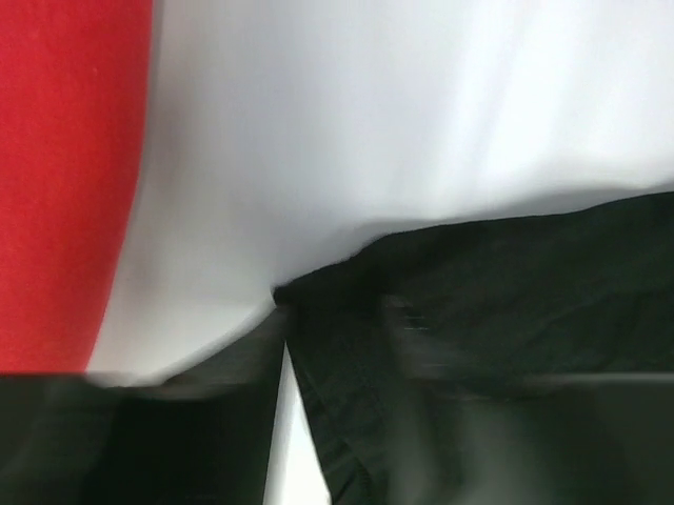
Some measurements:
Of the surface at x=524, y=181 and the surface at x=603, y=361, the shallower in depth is the surface at x=524, y=181.
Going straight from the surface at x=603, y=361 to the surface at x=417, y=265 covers 9.0 cm.
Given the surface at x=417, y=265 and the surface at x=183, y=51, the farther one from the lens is the surface at x=417, y=265.
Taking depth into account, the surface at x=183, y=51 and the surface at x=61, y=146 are 4.6 cm apart.
